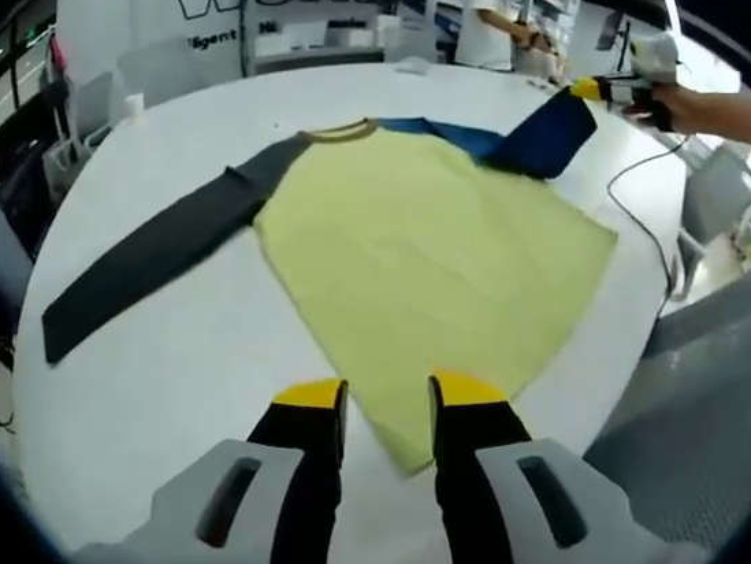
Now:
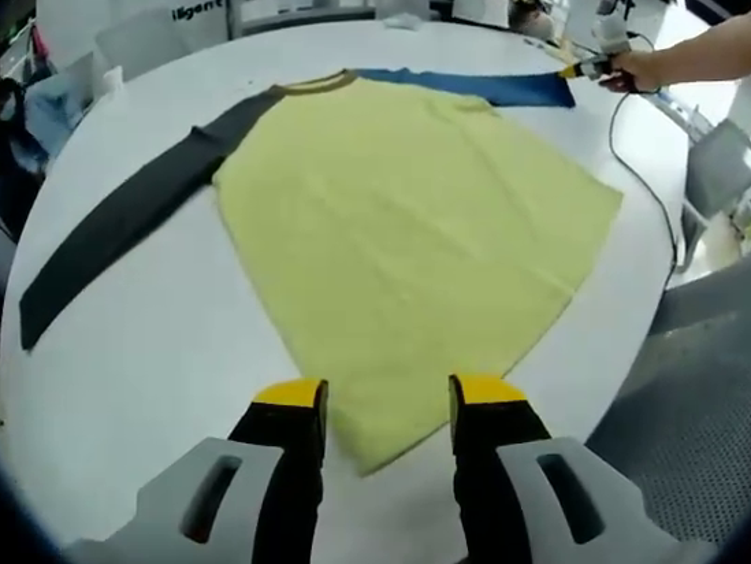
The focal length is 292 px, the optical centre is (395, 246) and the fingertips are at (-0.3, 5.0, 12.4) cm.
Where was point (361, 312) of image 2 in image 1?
[395, 344]
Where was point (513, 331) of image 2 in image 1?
[521, 361]
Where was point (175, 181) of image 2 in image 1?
[215, 221]
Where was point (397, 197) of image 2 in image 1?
[419, 243]
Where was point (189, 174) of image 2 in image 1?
[229, 215]
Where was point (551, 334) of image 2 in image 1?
[553, 363]
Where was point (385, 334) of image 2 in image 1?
[414, 362]
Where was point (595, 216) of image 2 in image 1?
[592, 256]
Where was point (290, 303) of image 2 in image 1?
[337, 337]
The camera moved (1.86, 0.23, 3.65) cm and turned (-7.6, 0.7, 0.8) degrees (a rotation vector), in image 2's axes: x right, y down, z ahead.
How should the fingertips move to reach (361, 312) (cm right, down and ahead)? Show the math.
In image 1: (395, 344)
Lens distortion: small
With the camera's turn undone = (395, 344) rotated by (7.6, -0.7, -0.8) degrees = (393, 303)
Disparity in x = 393 - 361 = 32 px
Pixels from centre = 393 - 395 = -2 px
Depth = (focal length · move right - pixels from centre · move ahead) / disparity = (292 · 1.86 - (-2) · 3.65) / 32 = (543.12 - (-7.3)) / 32 = 550.42 / 32 = 17.2 cm
Right of the camera = (x - centre x) · depth / focal length = (361 - 395) · 17.2 / 292 = -2.0 cm
Down from the camera = (y - centre y) · depth / focal length = (312 - 246) · 17.2 / 292 = 3.9 cm
From the fingertips = (right, down, depth) - fingertips = (-2.0, 3.9, 17.2) - (-0.3, 5.0, 12.4) = (-1.7, -1.1, 4.8) cm
Would the fingertips close on that exact spot? no
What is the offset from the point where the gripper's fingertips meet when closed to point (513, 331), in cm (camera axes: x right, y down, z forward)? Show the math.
In image 1: (521, 361)
Lens distortion: too large to triangulate
Depth by eye ≈ 16.4 cm
Right of the camera ≈ 7.3 cm
Down from the camera ≈ 5.3 cm
From the fingertips = (right, down, depth) - fingertips = (7.3, 5.3, 16.4) - (-0.3, 5.0, 12.4) = (7.6, 0.3, 4.0) cm
Would the fingertips close on that exact spot? no
